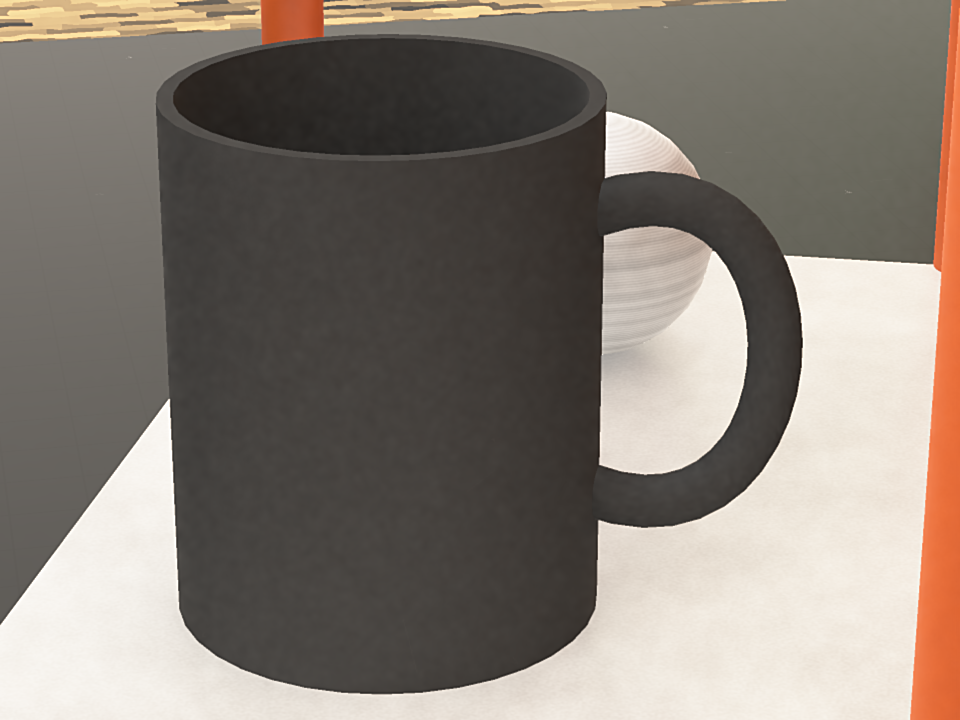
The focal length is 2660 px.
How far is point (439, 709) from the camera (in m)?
0.470
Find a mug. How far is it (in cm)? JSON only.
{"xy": [416, 355], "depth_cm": 45.1}
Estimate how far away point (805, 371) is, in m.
0.617
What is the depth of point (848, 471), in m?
0.565
